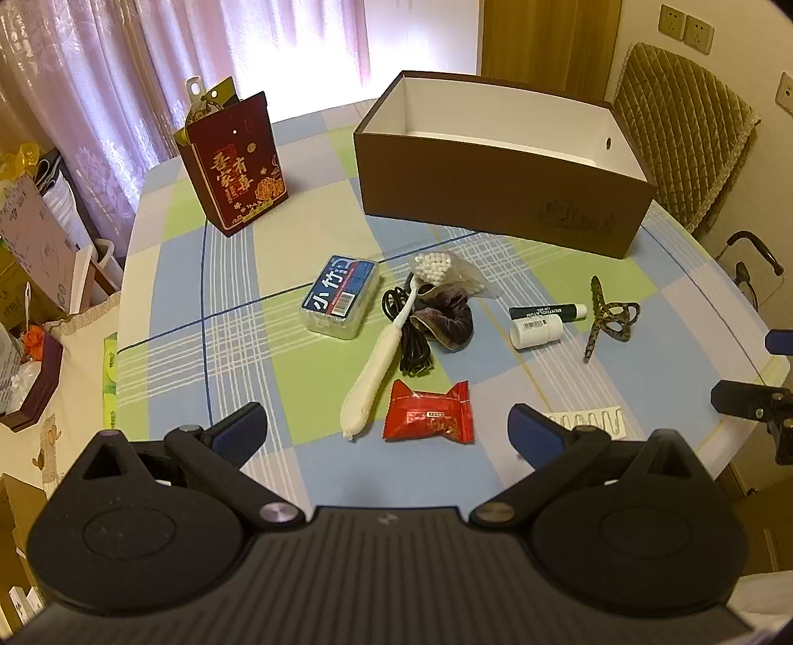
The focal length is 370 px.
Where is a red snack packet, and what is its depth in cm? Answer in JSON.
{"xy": [417, 415], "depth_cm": 27.9}
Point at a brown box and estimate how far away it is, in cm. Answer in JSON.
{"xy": [477, 153], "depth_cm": 34.5}
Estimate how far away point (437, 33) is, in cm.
78.5
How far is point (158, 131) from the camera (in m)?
1.125
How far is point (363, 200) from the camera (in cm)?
43.9
